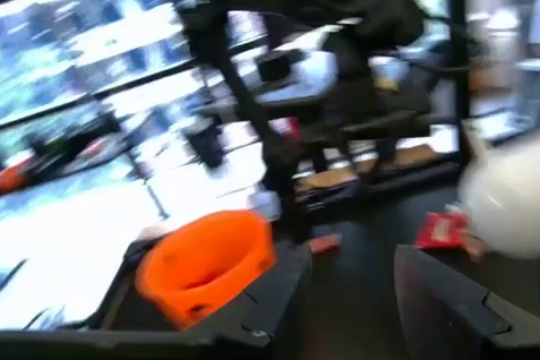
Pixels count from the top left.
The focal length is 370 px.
Operator: Am I right that the red packet located at (438, 234) is wider than 6 inches? Reply YES or NO.
Robot: NO
Operator: depth from camera for the orange pumpkin-faced bucket
Write numbers in words.
Robot: twenty-three inches
